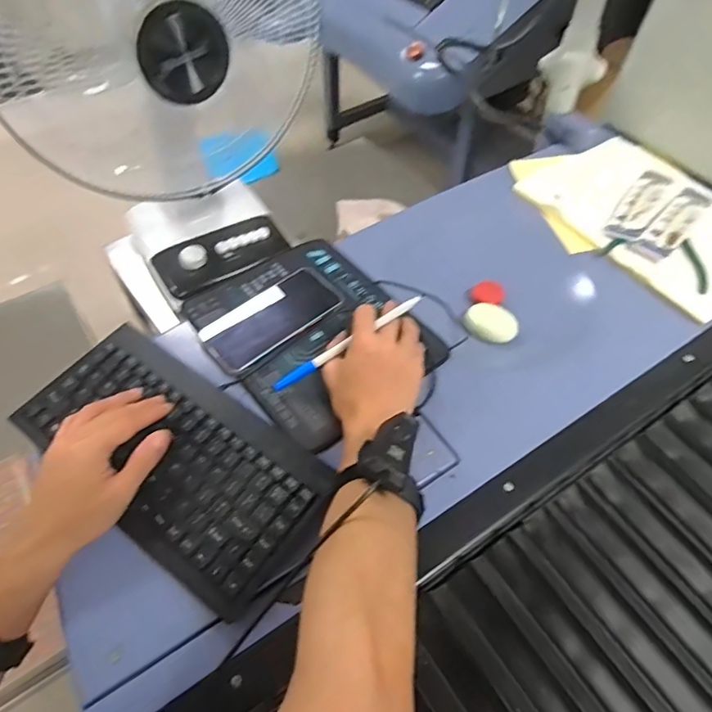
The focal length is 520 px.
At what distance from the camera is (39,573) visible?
40.5 cm

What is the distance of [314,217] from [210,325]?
26.58 inches

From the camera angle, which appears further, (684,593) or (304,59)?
(304,59)

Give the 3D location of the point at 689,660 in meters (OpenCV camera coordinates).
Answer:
(0.268, 0.245, 0.420)

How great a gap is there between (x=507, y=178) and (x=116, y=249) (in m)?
0.794

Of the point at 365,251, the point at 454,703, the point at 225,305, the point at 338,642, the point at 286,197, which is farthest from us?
the point at 286,197

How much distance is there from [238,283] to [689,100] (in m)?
0.727

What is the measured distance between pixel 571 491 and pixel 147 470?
15.16 inches

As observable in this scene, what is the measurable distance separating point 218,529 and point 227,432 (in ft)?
0.289

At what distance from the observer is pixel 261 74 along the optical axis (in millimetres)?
791

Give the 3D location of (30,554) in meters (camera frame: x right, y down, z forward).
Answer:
(-0.250, 0.152, 0.401)

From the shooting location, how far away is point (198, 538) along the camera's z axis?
43.3 cm

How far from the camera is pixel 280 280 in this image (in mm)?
632

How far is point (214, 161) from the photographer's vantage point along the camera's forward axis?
0.866 meters

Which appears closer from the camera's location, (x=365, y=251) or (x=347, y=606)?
(x=347, y=606)

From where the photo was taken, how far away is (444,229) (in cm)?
69.4

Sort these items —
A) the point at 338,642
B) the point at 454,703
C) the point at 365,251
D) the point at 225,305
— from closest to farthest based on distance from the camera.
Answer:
1. the point at 338,642
2. the point at 454,703
3. the point at 225,305
4. the point at 365,251

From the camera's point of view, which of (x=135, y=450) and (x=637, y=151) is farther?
(x=637, y=151)

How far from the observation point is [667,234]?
67.0cm

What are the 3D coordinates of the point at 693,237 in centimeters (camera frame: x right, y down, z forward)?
(43.7, -15.3, 67.7)

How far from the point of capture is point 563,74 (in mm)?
790

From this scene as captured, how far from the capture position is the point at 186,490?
0.456 m

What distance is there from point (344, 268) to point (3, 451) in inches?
23.00
